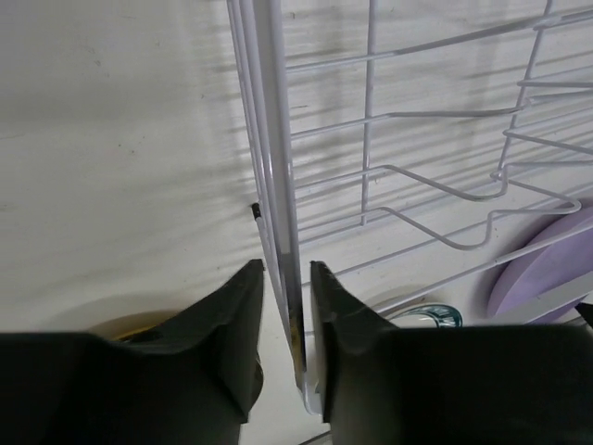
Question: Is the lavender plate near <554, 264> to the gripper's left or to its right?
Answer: Right.

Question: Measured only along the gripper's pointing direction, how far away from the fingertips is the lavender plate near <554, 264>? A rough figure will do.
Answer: 16 centimetres.

